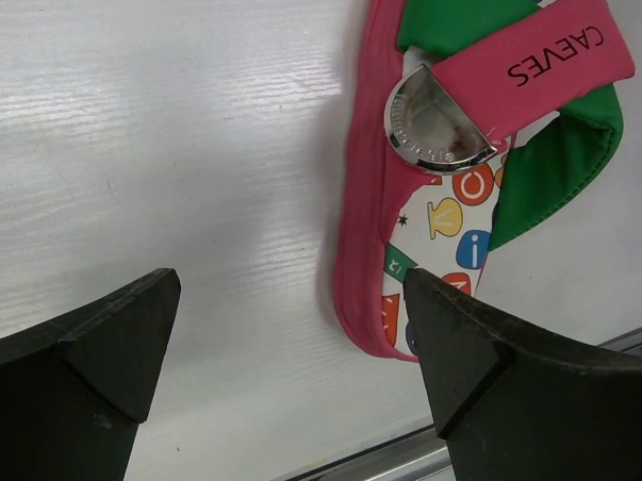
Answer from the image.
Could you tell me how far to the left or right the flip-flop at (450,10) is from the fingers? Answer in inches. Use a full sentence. Compared with the fingertips, the flip-flop at (450,10) sits off to the side by 2.8 in right.
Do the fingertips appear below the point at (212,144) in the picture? Yes.
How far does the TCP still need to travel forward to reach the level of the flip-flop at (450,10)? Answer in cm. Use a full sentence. Projected onto the approach axis, the distance from the fingertips to the flip-flop at (450,10) comes to 11.0 cm.
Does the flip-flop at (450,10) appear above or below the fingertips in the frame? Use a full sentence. The flip-flop at (450,10) appears above the fingertips in the frame.
